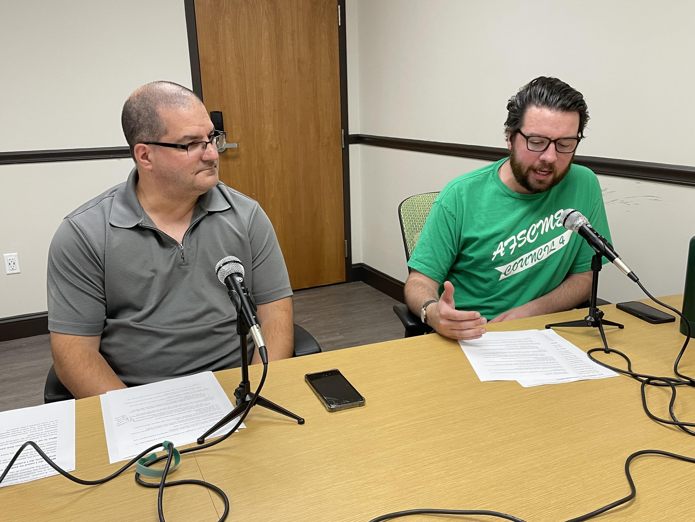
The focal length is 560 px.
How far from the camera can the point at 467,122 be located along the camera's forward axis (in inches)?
118

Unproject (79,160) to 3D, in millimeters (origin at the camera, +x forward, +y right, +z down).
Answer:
(3307, -1577, -592)

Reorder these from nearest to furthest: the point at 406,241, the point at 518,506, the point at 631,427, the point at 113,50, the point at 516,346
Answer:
the point at 518,506 < the point at 631,427 < the point at 516,346 < the point at 406,241 < the point at 113,50

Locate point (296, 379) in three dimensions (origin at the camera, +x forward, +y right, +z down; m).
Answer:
(1.25, -0.11, 0.26)

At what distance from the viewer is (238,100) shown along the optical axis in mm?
3650

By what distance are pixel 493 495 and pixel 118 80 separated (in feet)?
10.5

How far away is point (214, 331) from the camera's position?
1622 mm

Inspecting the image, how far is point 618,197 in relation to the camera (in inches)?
87.1

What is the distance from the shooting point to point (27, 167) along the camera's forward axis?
321cm

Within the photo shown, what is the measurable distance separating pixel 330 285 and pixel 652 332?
295cm

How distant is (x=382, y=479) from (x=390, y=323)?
2600 millimetres

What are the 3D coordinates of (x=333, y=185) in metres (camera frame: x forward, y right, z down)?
(4.09, -0.10, -0.55)

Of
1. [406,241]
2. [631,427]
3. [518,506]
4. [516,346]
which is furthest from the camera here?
[406,241]

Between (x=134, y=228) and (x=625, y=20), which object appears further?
(x=625, y=20)

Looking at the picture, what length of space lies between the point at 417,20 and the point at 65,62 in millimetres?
2023

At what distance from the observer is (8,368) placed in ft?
9.84

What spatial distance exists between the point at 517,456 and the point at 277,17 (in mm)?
3363

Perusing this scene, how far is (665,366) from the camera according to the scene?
4.26 ft

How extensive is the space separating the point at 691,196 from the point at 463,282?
0.86 m

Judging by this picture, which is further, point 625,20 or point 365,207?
point 365,207

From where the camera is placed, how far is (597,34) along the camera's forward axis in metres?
2.19

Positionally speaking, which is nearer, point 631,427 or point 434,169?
point 631,427

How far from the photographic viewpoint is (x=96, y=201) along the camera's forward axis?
1.57 meters
